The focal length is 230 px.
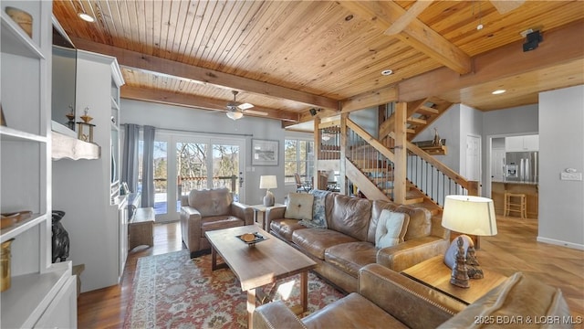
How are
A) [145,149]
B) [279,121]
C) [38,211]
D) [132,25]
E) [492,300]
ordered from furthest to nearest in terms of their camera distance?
[279,121] → [145,149] → [132,25] → [38,211] → [492,300]

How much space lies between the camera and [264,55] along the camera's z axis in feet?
8.95

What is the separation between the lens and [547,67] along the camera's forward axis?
2.27 m

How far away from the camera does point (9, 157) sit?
1078 mm

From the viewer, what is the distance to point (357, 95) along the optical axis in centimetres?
431

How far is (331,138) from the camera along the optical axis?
557 cm

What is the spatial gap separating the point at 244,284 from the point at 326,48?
244cm

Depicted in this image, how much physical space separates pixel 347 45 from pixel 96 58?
2.61 metres

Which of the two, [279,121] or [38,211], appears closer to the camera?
[38,211]

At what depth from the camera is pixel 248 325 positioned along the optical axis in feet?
5.92

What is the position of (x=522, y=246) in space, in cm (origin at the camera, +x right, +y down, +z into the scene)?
(376, 133, 373)

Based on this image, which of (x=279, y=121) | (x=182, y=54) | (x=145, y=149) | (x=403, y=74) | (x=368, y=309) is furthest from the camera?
(x=279, y=121)

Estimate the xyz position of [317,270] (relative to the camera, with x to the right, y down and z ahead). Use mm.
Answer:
(290, 1226, 2635)

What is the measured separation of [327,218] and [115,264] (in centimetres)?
260

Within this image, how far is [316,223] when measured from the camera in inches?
130

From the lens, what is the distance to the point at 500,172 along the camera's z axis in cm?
659

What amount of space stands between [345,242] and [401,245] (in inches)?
26.0

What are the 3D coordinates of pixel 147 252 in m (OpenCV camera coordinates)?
(-2.15, 1.31, 3.40)

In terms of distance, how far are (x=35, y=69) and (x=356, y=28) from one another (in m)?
2.26

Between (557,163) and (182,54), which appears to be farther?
(557,163)

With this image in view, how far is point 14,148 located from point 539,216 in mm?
6482

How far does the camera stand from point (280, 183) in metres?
6.82
